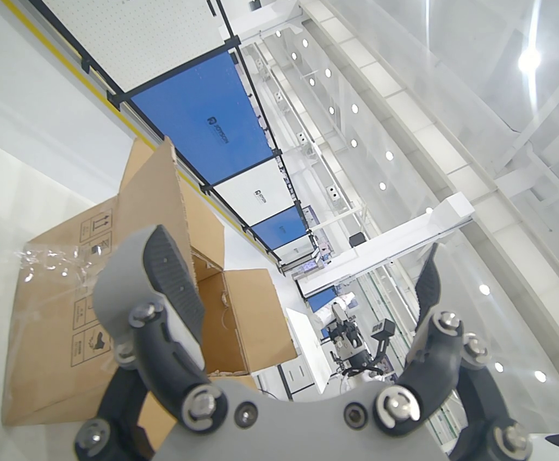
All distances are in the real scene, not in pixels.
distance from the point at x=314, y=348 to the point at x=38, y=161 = 2182 mm
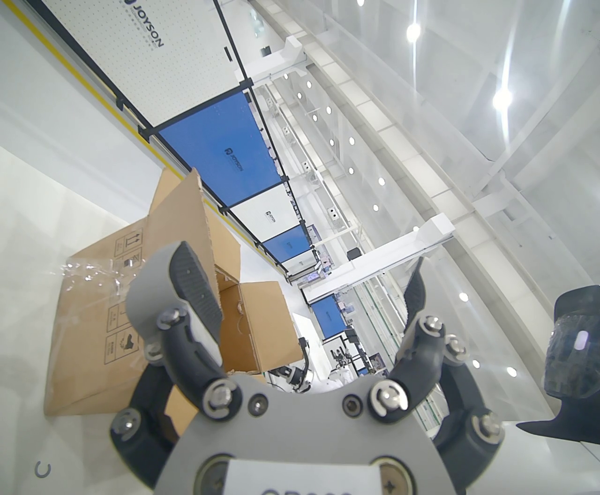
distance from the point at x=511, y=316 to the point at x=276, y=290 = 5128 mm
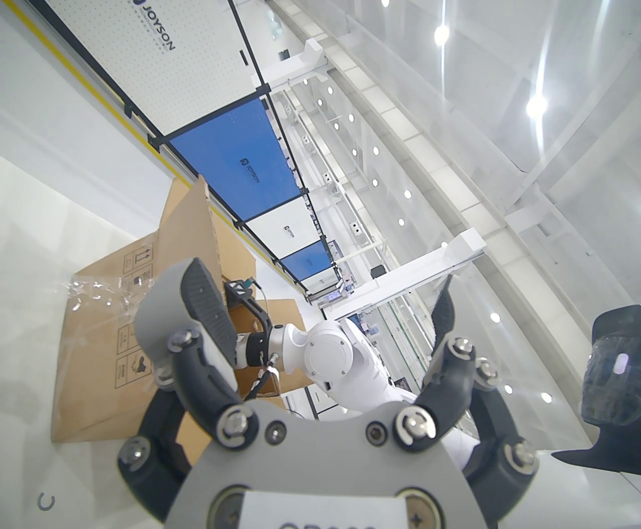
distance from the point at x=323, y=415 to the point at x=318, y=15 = 9415 mm
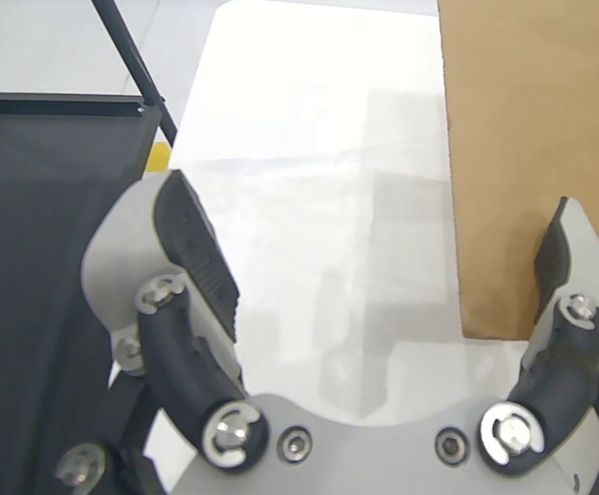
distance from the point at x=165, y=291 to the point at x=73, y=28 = 1616 mm
